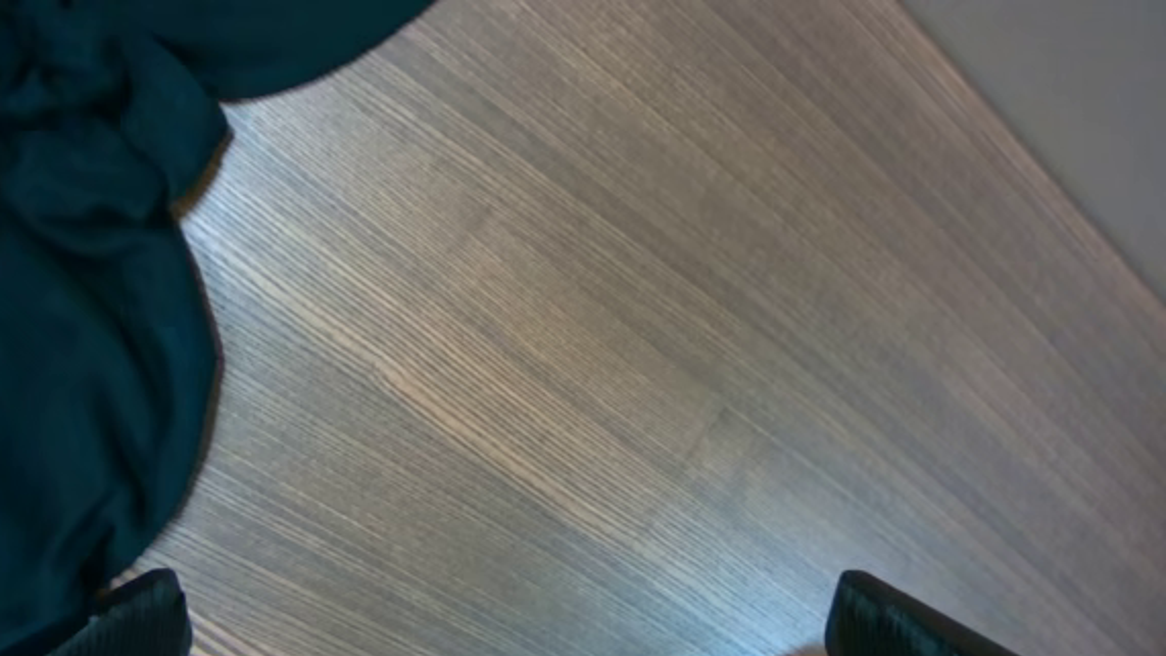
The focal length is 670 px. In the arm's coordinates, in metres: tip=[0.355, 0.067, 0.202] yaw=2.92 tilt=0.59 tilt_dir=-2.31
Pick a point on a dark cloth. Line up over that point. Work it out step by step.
Dark cloth: pixel (43, 123)
Where the gripper would land: (361, 465)
Gap right in the picture ≈ -0.122 m
Gap up in the picture ≈ 0.131 m
Picture right, in the arm's axes = (cos(yaw), sin(yaw)) = (cos(2.92), sin(2.92)) = (-0.976, 0.220)
Picture up, in the arm's axes = (-sin(yaw), cos(yaw)) = (-0.220, -0.976)
Move = gap right * picture right + gap up * picture up = -0.122 * (-0.976, 0.220) + 0.131 * (-0.220, -0.976) = (0.090, -0.155) m
Goal = tip + move = (0.355, 0.067) + (0.090, -0.155) = (0.445, -0.088) m
Distance to move = sqrt(0.090^2 + (-0.155)^2) = 0.179 m
Lined up before the move (within 0.02 m)? 0.179 >= 0.02, so no
